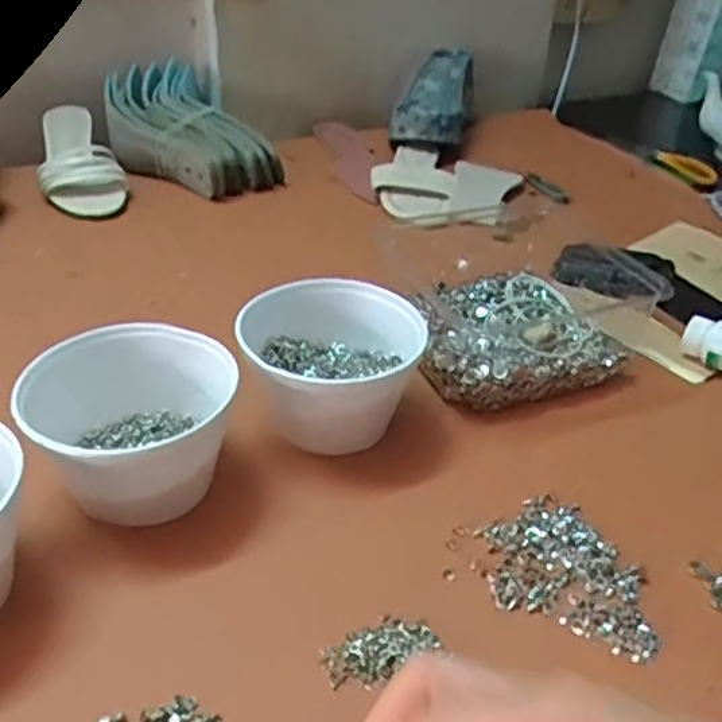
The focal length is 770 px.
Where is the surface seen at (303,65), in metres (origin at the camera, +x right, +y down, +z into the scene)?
(-0.092, -0.476, 1.233)

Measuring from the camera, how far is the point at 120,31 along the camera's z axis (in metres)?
1.120

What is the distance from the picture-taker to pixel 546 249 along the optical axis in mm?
807

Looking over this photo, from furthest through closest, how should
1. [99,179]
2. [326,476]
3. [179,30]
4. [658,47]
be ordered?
1. [658,47]
2. [179,30]
3. [99,179]
4. [326,476]

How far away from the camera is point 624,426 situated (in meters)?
0.704

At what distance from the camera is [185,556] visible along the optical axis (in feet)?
1.542

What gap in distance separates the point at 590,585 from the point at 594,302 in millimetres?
372

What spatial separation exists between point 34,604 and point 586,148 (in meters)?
1.057

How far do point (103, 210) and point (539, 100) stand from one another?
0.941 meters

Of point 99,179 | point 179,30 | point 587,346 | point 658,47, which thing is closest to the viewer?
point 587,346

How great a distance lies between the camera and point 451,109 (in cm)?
114.8

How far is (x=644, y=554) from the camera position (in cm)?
74.4

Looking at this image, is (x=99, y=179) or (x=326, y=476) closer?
(x=326, y=476)

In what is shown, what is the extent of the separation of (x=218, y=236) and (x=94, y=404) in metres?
0.333

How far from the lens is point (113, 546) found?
467 millimetres

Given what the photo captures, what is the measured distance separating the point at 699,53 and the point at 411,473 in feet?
5.178

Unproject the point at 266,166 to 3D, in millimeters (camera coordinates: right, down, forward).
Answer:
(-118, -242, 952)

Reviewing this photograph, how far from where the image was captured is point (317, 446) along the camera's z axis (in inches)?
21.72

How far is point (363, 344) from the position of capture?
0.610 m

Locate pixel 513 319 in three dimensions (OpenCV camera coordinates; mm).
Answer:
(138, -37, 692)

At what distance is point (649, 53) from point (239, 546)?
1.693 metres

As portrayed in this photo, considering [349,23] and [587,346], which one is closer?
[587,346]
